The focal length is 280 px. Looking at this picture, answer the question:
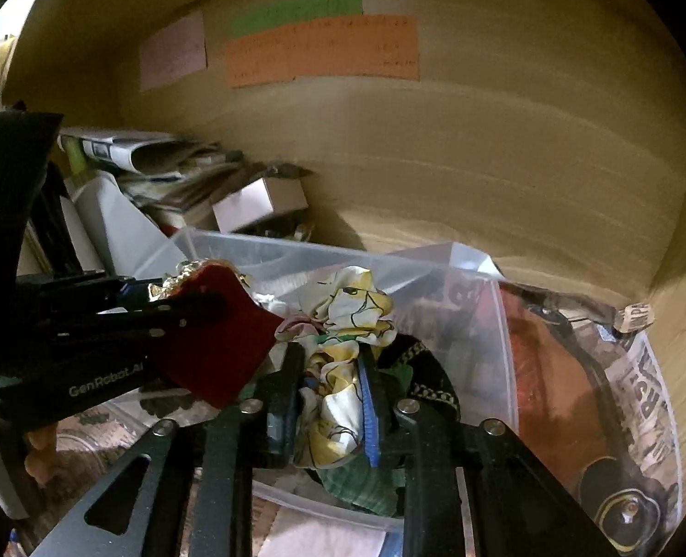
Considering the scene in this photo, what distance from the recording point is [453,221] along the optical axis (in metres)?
0.262

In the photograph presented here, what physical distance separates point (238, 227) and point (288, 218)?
2.09 inches

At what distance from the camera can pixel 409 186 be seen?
10.15 inches

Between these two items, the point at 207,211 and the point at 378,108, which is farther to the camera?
the point at 207,211

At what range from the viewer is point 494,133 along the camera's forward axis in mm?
195

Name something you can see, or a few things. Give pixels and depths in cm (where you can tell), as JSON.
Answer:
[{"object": "crumpled floral cloth", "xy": [346, 328], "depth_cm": 11.9}, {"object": "printed bag", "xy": [609, 415]}, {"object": "bin", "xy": [480, 347], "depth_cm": 17.2}]

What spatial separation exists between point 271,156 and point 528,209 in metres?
0.274

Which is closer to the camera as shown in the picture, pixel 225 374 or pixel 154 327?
pixel 154 327

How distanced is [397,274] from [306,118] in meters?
0.182

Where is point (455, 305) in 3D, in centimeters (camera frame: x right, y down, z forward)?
(8.6, 2.0, 20.3)

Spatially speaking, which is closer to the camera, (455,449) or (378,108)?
(455,449)

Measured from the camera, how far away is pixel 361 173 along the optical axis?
0.881 feet

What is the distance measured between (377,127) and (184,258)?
211mm

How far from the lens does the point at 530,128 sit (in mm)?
177

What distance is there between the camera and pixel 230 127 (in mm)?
282

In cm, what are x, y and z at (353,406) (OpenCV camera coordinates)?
(0.4, 4.6, 9.4)

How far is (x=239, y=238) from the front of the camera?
0.207 m

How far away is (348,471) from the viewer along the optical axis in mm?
97
